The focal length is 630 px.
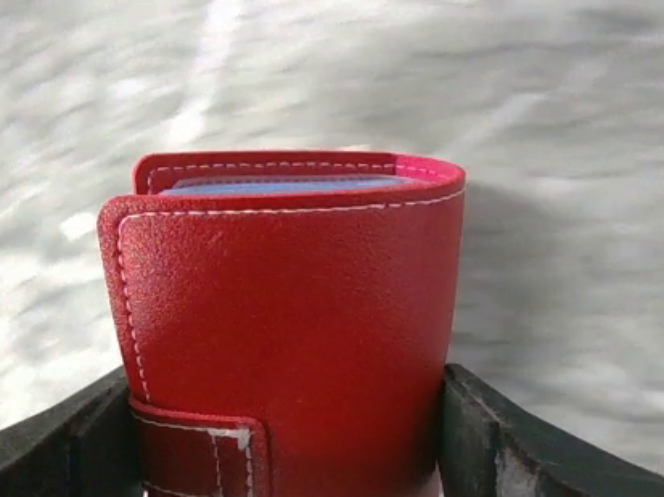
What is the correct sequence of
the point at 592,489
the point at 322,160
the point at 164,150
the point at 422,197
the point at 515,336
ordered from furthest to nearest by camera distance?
the point at 164,150
the point at 515,336
the point at 322,160
the point at 422,197
the point at 592,489

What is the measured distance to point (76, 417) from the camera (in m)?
0.103

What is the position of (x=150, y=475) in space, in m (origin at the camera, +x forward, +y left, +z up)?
(0.121, 0.036, -0.045)

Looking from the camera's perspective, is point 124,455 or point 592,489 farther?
point 124,455

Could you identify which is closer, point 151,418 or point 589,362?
point 151,418

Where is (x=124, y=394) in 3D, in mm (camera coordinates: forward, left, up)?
(120, 40, -28)

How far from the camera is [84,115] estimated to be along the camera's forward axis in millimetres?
199

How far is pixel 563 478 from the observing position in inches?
2.87

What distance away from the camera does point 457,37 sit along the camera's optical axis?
0.156m

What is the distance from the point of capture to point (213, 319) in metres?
0.108

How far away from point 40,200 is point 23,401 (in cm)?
7.9

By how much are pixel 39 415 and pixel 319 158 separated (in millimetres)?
78

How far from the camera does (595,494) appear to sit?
0.065 m

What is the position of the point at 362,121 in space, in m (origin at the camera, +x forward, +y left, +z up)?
(0.168, -0.008, 0.033)

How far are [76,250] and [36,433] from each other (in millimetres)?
125

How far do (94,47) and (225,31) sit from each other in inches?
1.80

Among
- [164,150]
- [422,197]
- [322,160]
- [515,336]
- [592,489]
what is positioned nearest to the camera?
[592,489]

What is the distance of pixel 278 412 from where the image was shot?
0.112 meters

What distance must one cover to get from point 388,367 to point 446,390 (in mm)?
20

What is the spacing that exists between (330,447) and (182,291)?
1.55 inches

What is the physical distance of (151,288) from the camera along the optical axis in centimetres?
10.7

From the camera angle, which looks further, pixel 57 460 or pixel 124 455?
pixel 124 455

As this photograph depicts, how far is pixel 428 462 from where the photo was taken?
0.128 m
